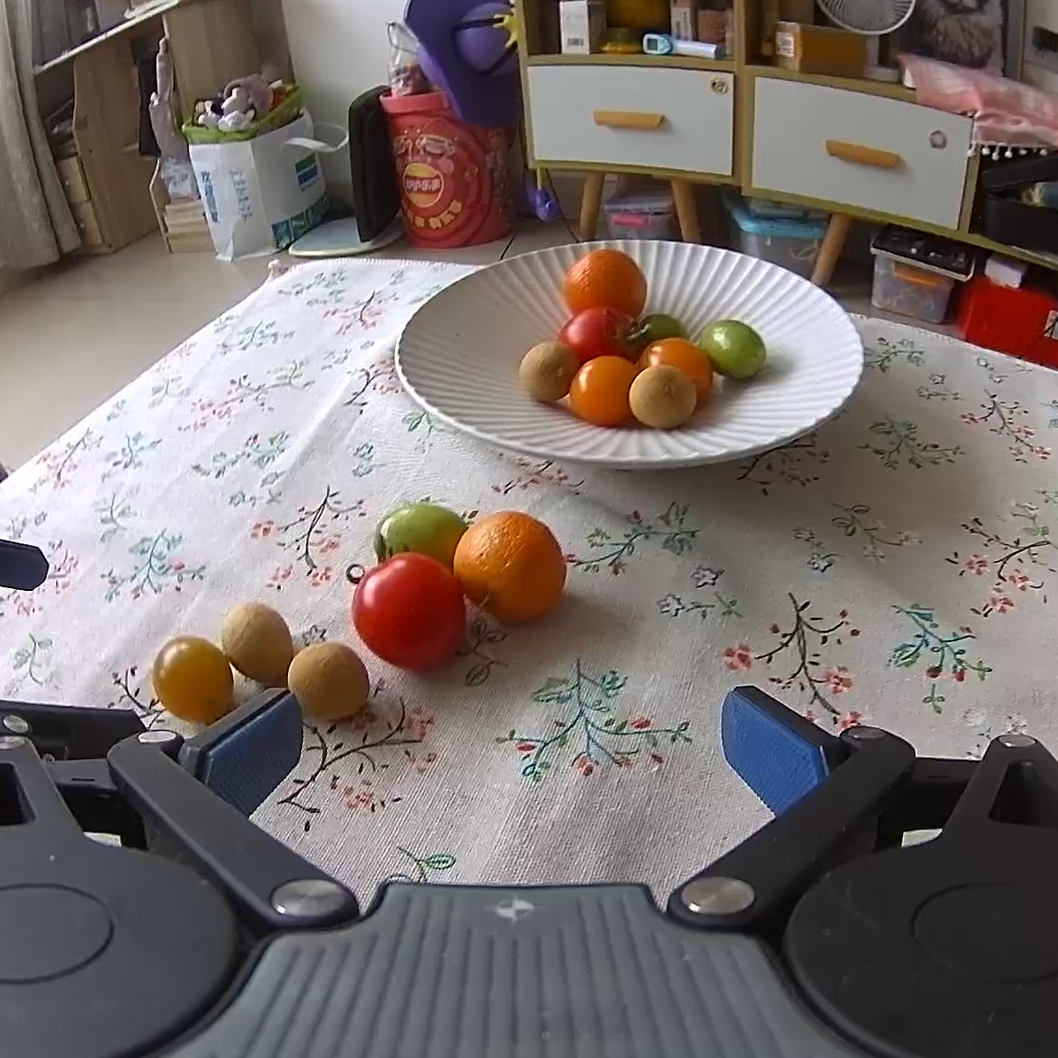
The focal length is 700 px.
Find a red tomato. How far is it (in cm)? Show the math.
Position in the image: (411, 600)
Edges: (408, 553), (408, 668)
Size in pixels = 668 − 553 = 115 px
Physical size ≈ 3.6 cm
Distance from the camera = focal length × physical size / size in pixels = 700 × 3.6 / 115 = 21.9 cm
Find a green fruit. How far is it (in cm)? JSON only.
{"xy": [737, 352], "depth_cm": 27.9}
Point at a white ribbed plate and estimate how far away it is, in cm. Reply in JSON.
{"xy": [468, 336], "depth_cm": 32.4}
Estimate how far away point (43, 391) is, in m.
1.163
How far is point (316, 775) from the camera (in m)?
0.196
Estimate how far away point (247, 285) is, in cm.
136.0
